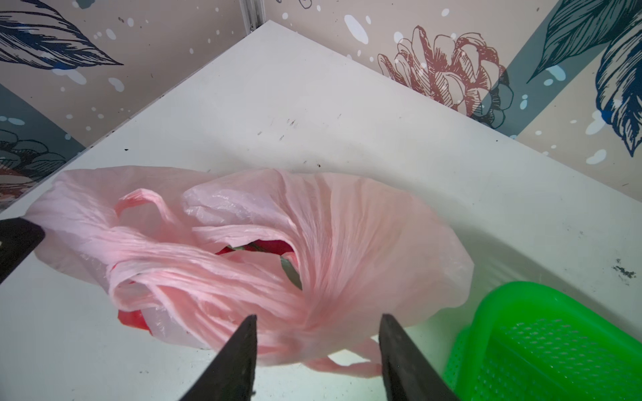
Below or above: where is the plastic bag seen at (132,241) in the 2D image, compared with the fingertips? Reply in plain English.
In the 2D image, the plastic bag seen at (132,241) is above the fingertips.

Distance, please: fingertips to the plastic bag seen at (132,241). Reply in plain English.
roughly 14.3 cm

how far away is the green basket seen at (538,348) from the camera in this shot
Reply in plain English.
The green basket sits about 25.0 cm away.

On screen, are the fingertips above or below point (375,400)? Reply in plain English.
In the image, the fingertips are above point (375,400).

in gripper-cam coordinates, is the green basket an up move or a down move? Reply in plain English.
Move down in the image.

